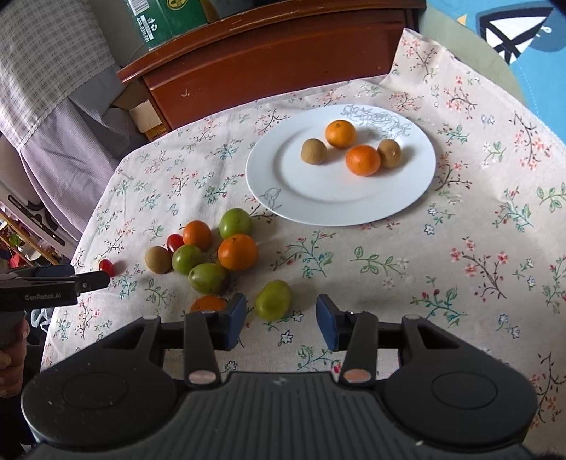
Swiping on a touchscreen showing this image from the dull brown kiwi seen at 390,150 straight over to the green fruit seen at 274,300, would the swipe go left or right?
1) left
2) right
1
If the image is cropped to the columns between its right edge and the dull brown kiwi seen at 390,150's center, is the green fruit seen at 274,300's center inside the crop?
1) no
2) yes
1
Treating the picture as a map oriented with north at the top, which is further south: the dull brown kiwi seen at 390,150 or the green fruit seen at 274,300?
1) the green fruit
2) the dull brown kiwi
1
